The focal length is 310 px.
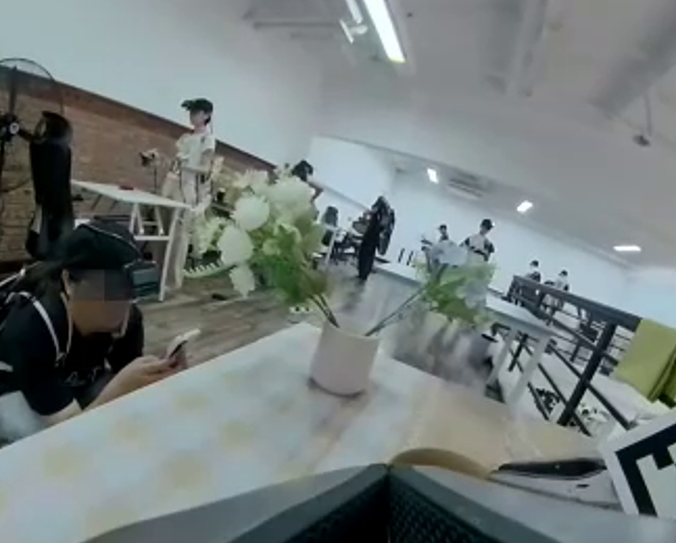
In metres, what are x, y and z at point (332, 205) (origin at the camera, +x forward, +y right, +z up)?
(5.225, -0.094, 1.089)

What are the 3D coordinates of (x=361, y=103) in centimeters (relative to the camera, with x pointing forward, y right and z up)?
(432.2, 29.7, 241.7)

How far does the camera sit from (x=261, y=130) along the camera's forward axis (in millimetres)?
3805

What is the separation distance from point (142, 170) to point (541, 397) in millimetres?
3734

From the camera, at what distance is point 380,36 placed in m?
2.777

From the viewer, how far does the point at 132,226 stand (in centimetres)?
190.0

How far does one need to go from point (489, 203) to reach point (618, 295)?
2.465 m

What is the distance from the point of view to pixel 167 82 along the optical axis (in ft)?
8.228

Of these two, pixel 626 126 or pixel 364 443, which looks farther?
pixel 626 126

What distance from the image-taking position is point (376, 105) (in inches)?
167.21

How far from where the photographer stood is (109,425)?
0.772 feet

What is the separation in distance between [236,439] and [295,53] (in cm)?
456.7

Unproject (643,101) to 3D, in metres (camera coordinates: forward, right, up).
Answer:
(2.315, 3.179, 1.998)

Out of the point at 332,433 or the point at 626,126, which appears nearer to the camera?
the point at 332,433

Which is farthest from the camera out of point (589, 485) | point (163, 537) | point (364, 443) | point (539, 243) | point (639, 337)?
point (539, 243)

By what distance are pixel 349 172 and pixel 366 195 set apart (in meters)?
0.469

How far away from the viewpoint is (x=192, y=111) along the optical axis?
2303 millimetres

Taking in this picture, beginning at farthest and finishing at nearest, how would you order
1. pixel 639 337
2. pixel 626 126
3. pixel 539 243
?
pixel 539 243 → pixel 626 126 → pixel 639 337

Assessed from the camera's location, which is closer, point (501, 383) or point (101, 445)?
point (101, 445)

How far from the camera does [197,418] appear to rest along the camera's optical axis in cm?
28.3

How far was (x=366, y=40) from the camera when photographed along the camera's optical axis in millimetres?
3300

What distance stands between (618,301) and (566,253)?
1117mm

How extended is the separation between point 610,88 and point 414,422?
4.314m
